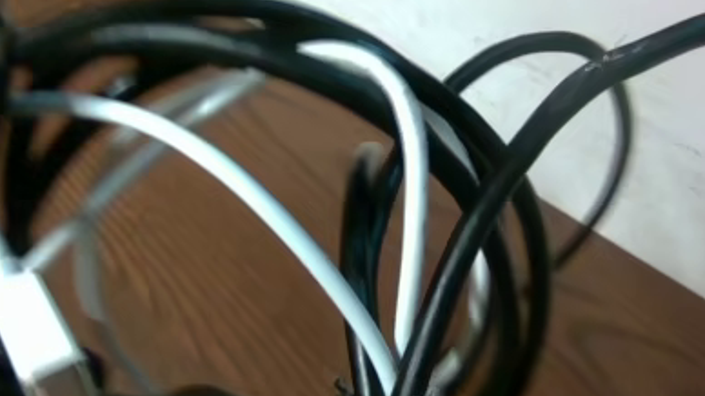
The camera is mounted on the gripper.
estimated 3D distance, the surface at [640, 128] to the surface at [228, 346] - 39.3cm
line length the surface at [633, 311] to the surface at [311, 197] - 33.1cm
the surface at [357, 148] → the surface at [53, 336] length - 56.4cm
